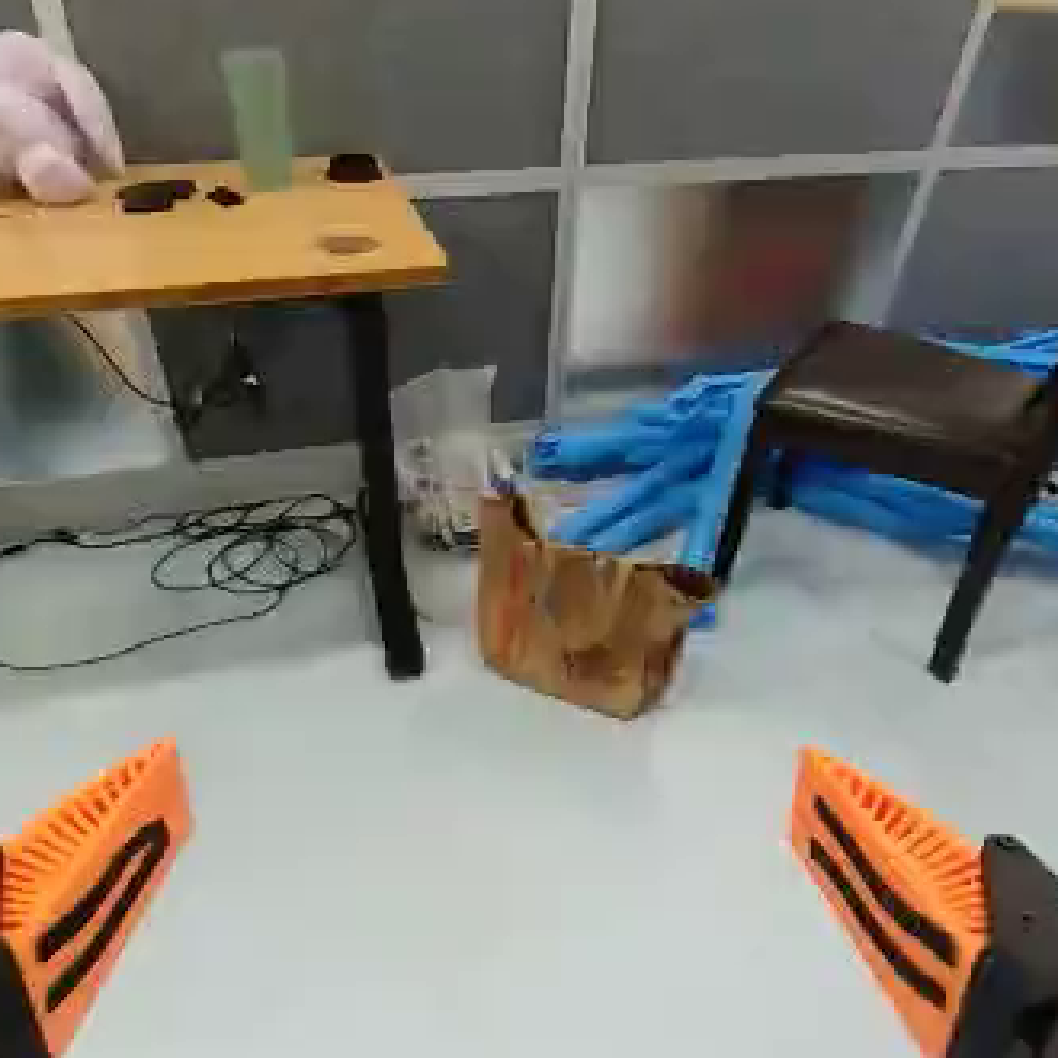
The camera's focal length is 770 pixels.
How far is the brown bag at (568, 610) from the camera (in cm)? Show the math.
Physical span ≈ 35.0 cm
Edges: (478, 572), (679, 658)
Span in the image = √((679 - 478)² + (658 - 572)²) = 219 px
Depth = focal length · physical span / span in the image = 770 · 35.0 / 219 = 123.1 cm
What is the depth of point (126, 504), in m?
1.642
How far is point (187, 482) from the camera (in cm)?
165.0
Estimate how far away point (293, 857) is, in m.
1.074
